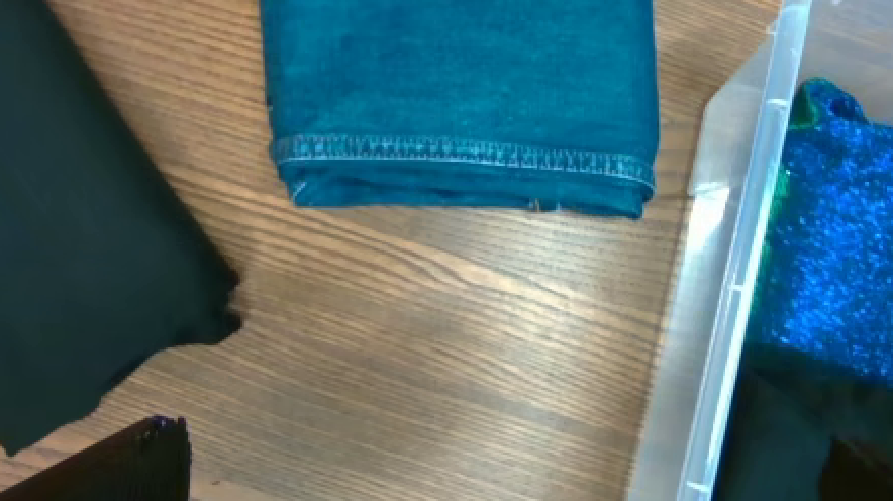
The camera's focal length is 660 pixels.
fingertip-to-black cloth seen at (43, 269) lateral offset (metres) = 0.233 left
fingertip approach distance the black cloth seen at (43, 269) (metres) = 0.215
